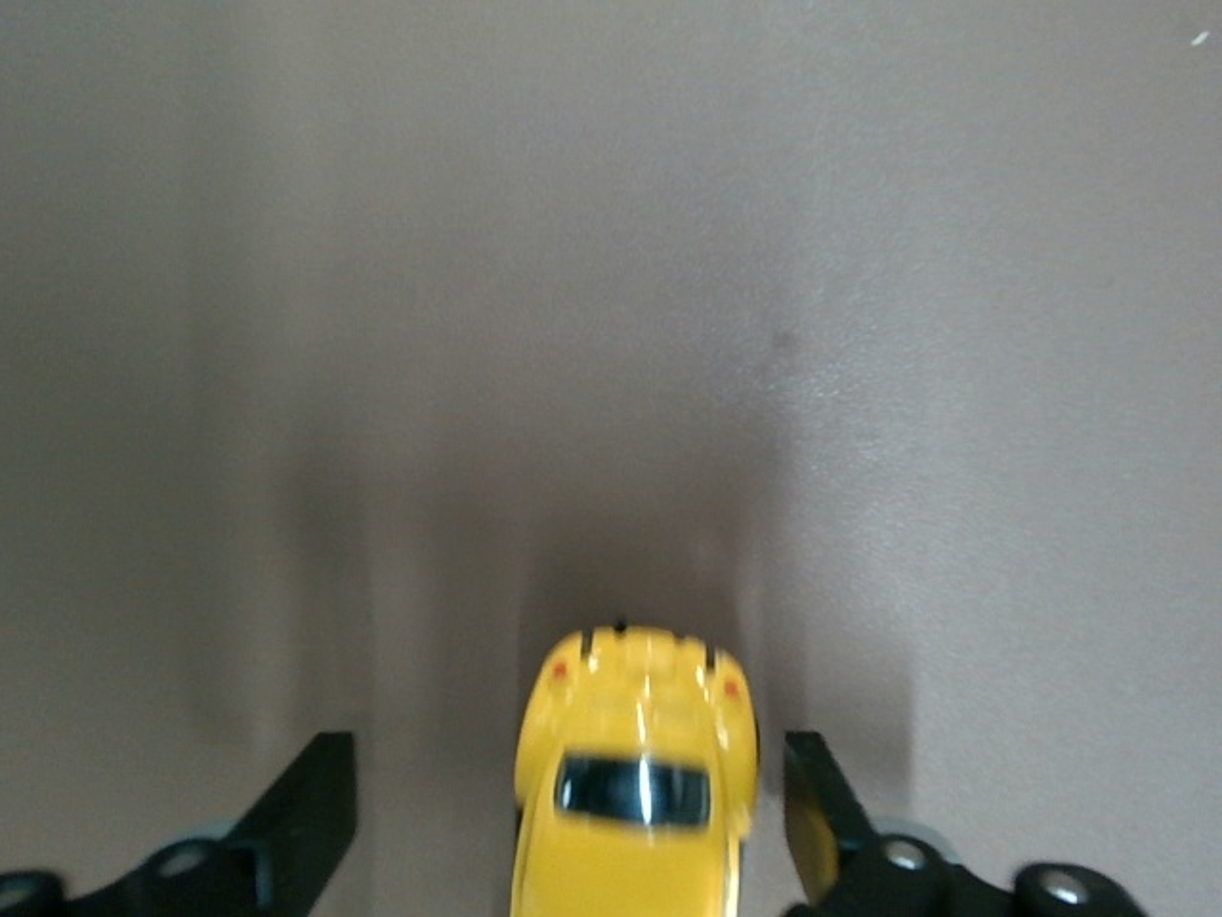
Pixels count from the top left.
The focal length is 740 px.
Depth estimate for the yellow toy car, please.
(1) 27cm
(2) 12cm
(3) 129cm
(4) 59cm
2
